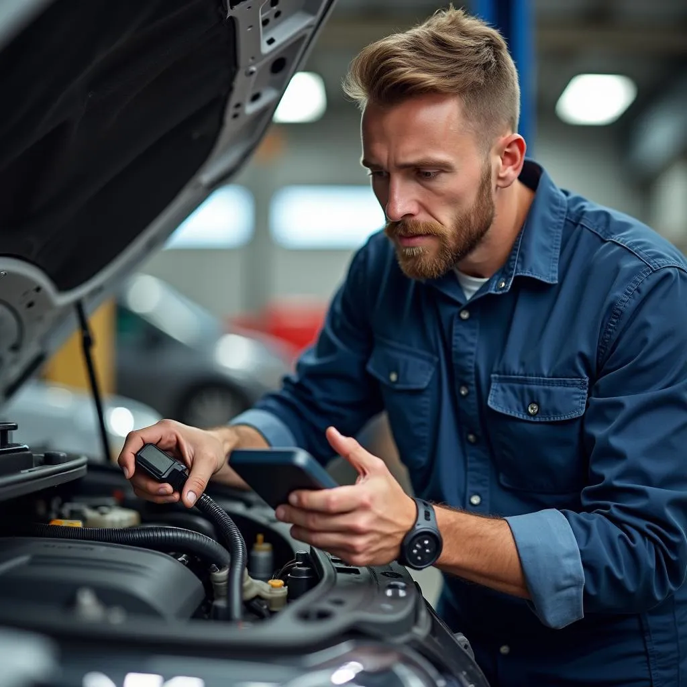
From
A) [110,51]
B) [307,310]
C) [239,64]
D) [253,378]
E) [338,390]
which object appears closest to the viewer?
[110,51]

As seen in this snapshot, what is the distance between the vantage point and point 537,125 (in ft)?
34.8

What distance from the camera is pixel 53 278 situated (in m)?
1.60

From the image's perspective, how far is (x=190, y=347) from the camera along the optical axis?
5945 mm

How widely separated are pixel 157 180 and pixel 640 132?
31.3ft

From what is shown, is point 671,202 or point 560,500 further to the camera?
point 671,202

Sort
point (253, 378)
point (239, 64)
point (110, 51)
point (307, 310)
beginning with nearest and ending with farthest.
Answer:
point (110, 51) → point (239, 64) → point (253, 378) → point (307, 310)

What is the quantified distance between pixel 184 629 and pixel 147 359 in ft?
17.3

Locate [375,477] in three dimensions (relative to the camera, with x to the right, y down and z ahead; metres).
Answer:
(0.04, 0.17, 1.04)

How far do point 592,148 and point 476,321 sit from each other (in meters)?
10.1

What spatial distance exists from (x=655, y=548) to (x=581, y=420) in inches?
9.0

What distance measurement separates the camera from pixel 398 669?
0.91 meters

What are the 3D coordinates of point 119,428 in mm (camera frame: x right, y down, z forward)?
(-916, 346, 3406)

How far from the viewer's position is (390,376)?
1572 millimetres

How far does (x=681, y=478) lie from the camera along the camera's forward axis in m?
1.20

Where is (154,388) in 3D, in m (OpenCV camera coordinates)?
(-1.34, 0.32, 5.92)

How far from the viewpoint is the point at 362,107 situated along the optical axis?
147 cm

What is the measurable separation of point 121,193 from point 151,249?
273 millimetres

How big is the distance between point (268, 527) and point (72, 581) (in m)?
0.48

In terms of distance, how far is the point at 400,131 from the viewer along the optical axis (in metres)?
1.31

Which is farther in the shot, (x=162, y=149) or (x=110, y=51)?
(x=162, y=149)

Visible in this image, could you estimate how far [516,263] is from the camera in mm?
1422

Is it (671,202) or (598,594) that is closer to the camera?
(598,594)
